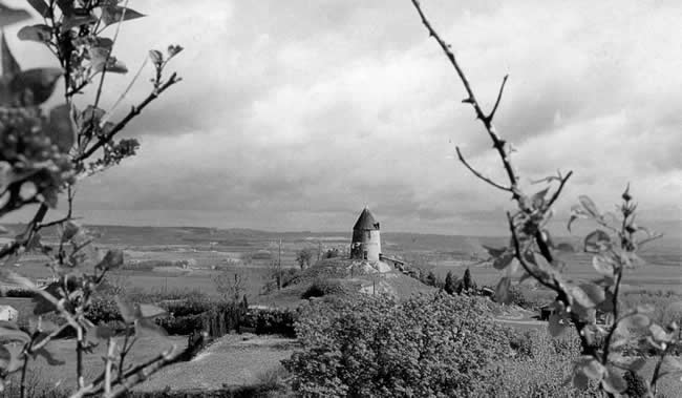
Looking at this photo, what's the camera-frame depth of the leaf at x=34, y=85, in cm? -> 104.7 cm
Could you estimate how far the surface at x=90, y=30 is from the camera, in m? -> 1.101 m
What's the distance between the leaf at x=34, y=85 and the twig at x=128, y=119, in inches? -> 4.8 in
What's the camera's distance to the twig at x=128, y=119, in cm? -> 109.0 cm
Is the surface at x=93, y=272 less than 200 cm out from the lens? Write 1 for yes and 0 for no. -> 1
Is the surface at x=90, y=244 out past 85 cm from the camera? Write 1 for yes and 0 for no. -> 1
